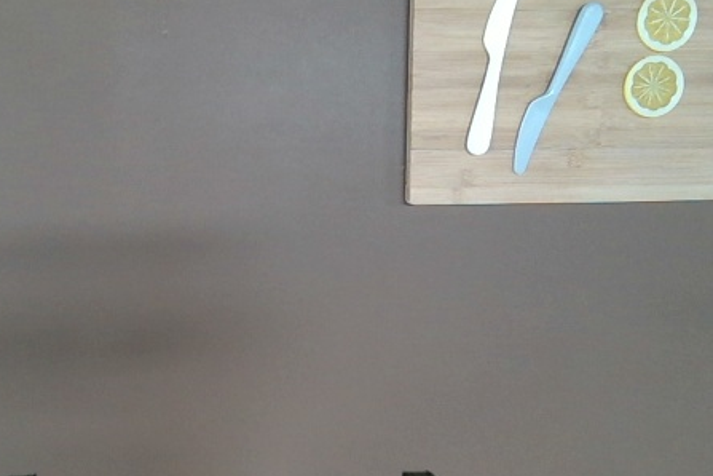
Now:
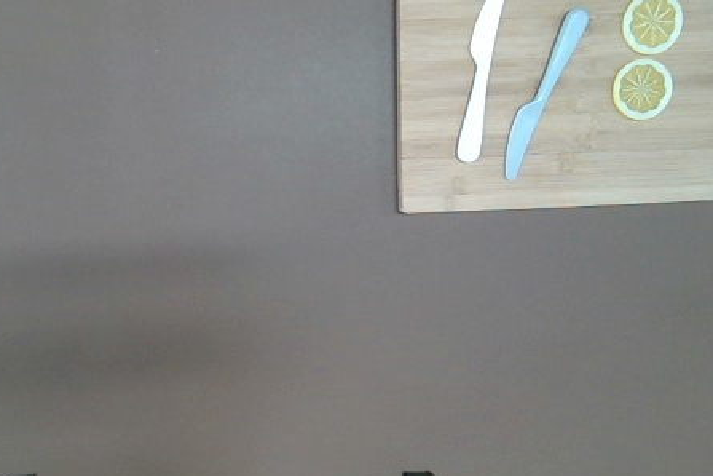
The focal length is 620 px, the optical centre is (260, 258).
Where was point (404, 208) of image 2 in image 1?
[411, 199]
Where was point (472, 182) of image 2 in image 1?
[481, 175]
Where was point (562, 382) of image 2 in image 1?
[562, 377]
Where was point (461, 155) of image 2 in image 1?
[471, 148]
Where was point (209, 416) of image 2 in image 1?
[209, 403]
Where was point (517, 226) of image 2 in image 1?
[524, 220]
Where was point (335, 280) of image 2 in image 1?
[340, 270]
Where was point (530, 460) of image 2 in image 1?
[527, 454]
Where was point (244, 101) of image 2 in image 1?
[254, 86]
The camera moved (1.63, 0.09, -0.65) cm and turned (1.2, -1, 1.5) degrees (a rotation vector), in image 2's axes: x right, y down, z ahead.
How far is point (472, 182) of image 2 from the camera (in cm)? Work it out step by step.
Same point in image 1: (481, 175)
Lens distortion: small
Without the rotation = (481, 175) rotated by (-1.2, 1, -1.5) degrees = (491, 182)
Parallax in x = 491 - 472 = 19 px
Pixels from centre = 491 - 260 = 231 px
Depth = (focal length * move right - pixels from centre * move ahead) / parallax = (620 * 1.63 - 231 * (-0.65)) / 19 = (1010.6 - (-150.15)) / 19 = 1160.75 / 19 = 61.1 cm
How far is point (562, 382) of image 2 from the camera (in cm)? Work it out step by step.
Same point in image 1: (562, 377)
Lens distortion: small
Without the rotation = (562, 377) rotated by (-1.2, 1, -1.5) degrees = (580, 383)
Parallax in x = 580 - 562 = 18 px
Pixels from centre = 580 - 260 = 320 px
Depth = (focal length * move right - pixels from centre * move ahead) / parallax = (620 * 1.63 - 320 * (-0.65)) / 18 = (1010.6 - (-208)) / 18 = 1218.6 / 18 = 67.7 cm
